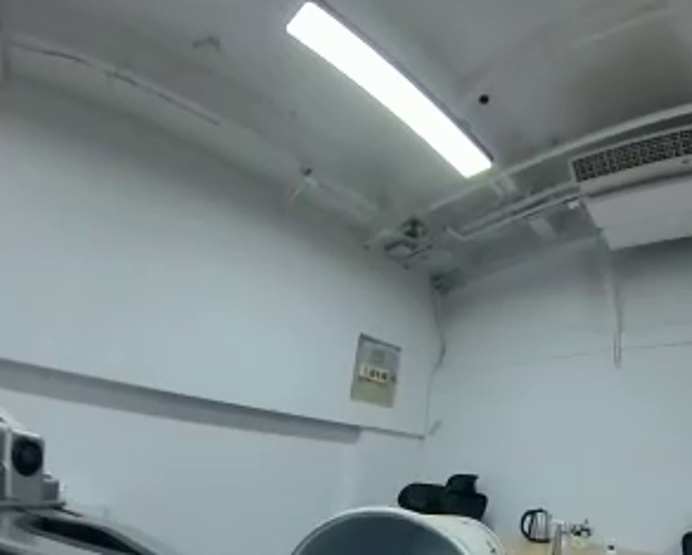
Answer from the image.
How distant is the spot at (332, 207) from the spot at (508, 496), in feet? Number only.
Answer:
8.9
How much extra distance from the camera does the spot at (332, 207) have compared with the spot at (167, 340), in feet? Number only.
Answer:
2.8
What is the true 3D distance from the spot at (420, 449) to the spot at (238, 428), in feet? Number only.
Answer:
5.4
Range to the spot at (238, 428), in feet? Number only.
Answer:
7.9
